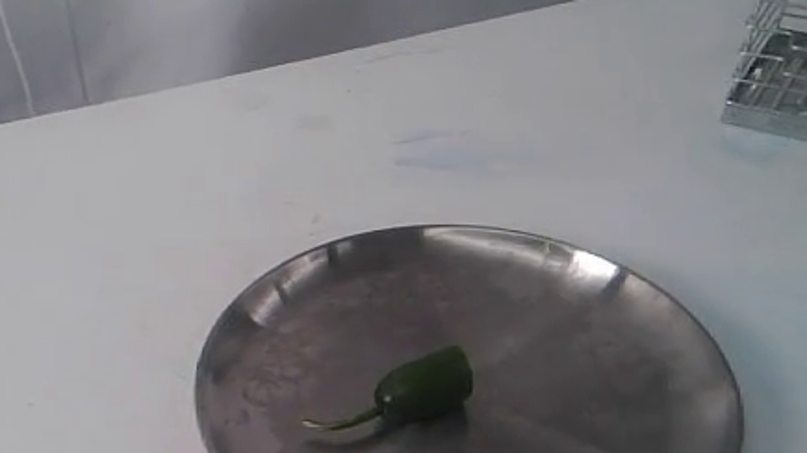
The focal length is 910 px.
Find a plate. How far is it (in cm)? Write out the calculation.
Location: (596, 435)
Edge pixels: (197, 410), (741, 410)
Size in the image = 741 - 197 = 544 px
Real size ≈ 25.1 cm
Distance from the camera = focal length × real size / size in the image = 910 × 25.1 / 544 = 42.0 cm
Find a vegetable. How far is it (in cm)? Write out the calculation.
Location: (431, 385)
Edge pixels: (325, 430), (469, 370)
Size in the image = √((469 - 325)² + (430 - 370)²) = 156 px
Real size ≈ 7.5 cm
Distance from the camera = focal length × real size / size in the image = 910 × 7.5 / 156 = 43.8 cm
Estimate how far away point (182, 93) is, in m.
0.787
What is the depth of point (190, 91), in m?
0.789
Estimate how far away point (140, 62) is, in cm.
81.2
